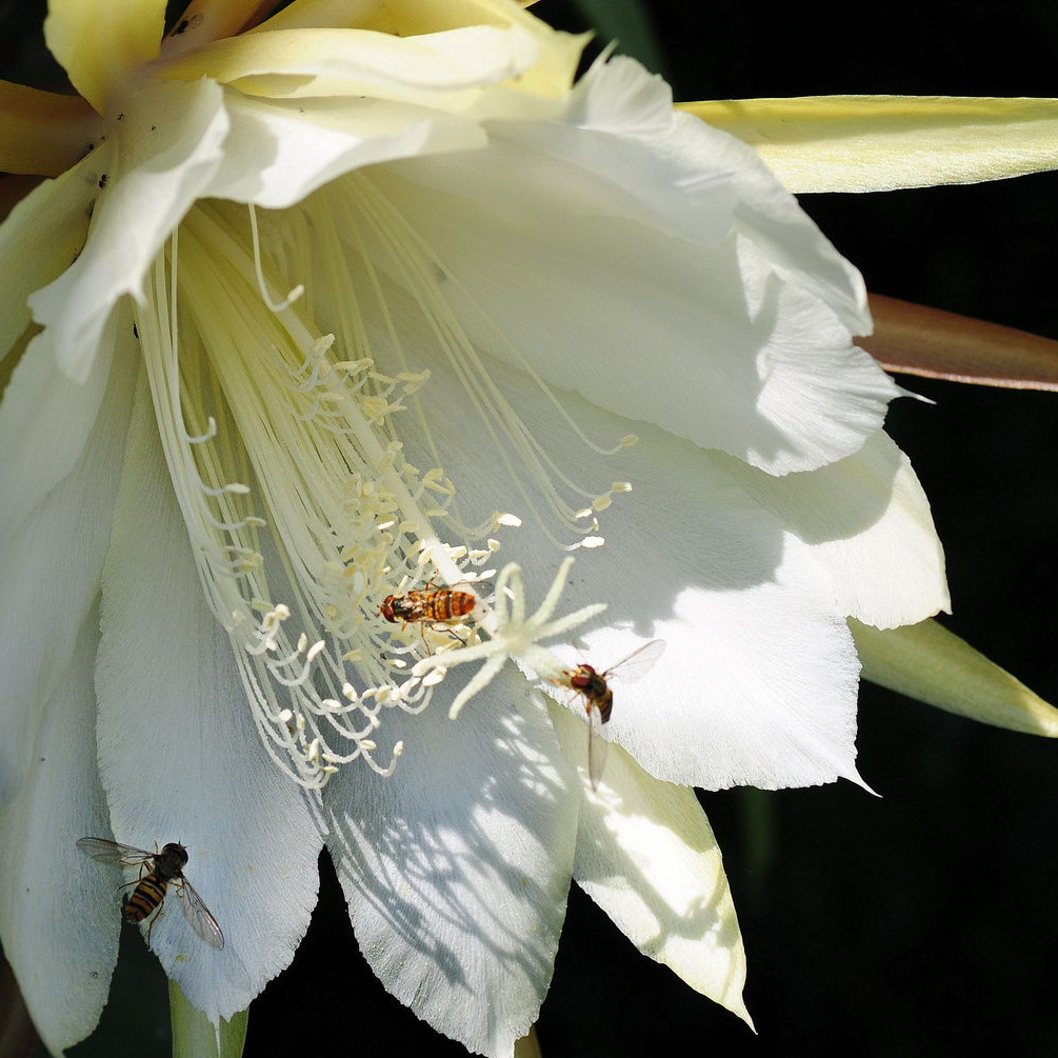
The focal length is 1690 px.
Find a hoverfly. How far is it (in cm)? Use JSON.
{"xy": [157, 884], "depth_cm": 17.3}
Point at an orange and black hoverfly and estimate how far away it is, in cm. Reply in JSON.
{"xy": [603, 696], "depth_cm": 18.0}
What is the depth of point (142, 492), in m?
0.184
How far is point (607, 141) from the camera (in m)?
0.150
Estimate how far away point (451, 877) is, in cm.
18.8
